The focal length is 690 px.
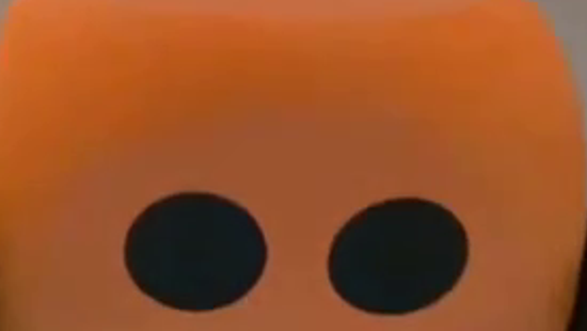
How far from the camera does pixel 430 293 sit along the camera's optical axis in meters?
0.085

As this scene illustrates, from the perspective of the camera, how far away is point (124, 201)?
77mm

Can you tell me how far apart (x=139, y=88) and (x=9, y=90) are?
0.017m

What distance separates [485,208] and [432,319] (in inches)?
0.59

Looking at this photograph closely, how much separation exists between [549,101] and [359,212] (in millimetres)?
26

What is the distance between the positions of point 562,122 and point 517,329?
26 millimetres

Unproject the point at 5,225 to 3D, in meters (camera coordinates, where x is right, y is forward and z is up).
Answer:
(-0.034, 0.079, -0.007)

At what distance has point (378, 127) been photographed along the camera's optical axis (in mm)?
78

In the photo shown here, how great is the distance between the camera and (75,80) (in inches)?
2.90

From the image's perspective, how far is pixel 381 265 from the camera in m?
0.083

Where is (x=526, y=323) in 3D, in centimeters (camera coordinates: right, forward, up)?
(2.8, 8.9, -1.9)

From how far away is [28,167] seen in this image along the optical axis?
0.248 feet

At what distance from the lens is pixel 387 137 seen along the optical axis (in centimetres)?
7.8

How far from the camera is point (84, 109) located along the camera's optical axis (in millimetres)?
74

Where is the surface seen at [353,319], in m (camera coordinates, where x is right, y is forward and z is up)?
(0.007, 0.085, -0.018)

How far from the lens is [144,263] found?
0.079 m

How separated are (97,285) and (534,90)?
5.5 cm
